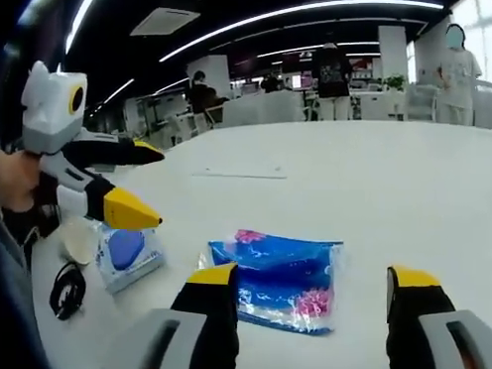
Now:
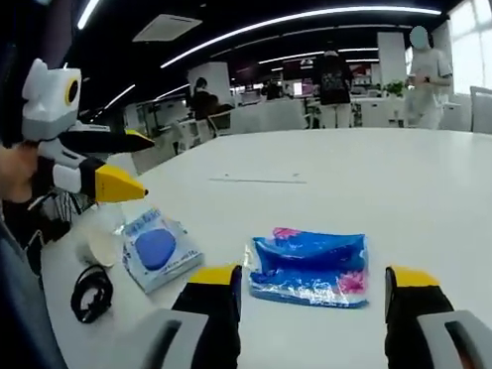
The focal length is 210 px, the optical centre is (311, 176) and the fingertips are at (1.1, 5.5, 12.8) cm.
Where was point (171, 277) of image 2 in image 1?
[134, 278]
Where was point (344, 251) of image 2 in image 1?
[306, 265]
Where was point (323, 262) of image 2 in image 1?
[283, 275]
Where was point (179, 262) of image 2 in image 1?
[141, 263]
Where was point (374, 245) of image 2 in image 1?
[351, 254]
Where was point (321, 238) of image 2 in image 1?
[289, 244]
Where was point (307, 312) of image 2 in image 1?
[266, 332]
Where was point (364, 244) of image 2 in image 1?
[330, 258]
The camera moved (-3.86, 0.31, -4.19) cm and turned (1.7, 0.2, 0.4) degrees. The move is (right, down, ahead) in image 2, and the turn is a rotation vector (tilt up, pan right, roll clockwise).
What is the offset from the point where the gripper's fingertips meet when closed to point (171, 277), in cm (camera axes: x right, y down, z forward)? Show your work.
Same point in image 1: (134, 278)
Lens distortion: too large to triangulate
Depth ≈ 20.2 cm
Right of the camera ≈ -18.1 cm
Down from the camera ≈ 13.0 cm
From the fingertips = (right, down, depth) - fingertips = (-18.1, 13.0, 20.2) - (1.1, 5.5, 12.8) = (-19.2, 7.5, 7.4) cm
Between the fingers? no
